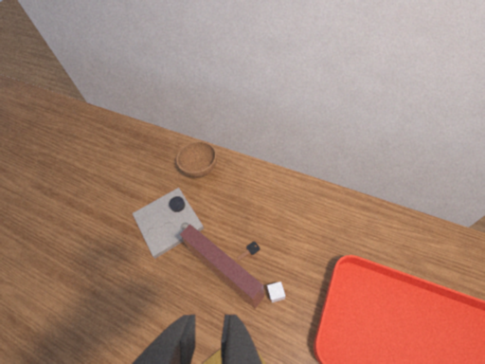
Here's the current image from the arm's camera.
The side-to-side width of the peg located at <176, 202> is 3.3 cm.
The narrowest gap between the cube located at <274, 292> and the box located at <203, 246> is 1.0 cm.
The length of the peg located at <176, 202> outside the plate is 1.3 cm.
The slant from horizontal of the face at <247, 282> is 0 degrees.
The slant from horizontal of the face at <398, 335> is 0 degrees.
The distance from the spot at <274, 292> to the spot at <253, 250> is 9.3 cm.
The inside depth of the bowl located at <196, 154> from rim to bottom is 3.9 cm.
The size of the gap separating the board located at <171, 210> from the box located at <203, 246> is 2.1 cm.
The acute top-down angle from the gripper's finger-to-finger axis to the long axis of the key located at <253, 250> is 35 degrees.
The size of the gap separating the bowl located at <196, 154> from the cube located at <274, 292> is 27.5 cm.
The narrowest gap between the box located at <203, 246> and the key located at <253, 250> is 2.1 cm.
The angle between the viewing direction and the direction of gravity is 34 degrees.
